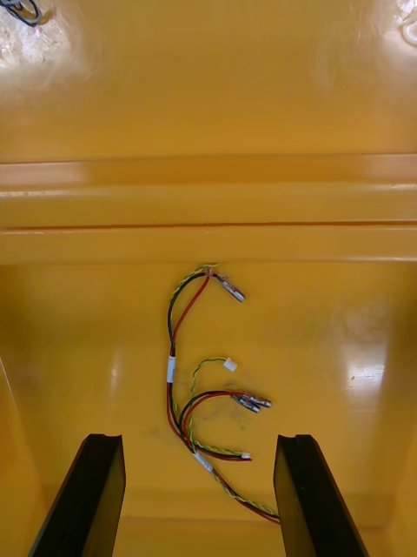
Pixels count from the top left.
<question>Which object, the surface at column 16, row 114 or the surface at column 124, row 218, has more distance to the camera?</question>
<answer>the surface at column 16, row 114</answer>
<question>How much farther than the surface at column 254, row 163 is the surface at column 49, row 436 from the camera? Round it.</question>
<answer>10 cm</answer>
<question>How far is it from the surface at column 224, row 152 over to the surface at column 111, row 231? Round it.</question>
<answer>8 cm</answer>
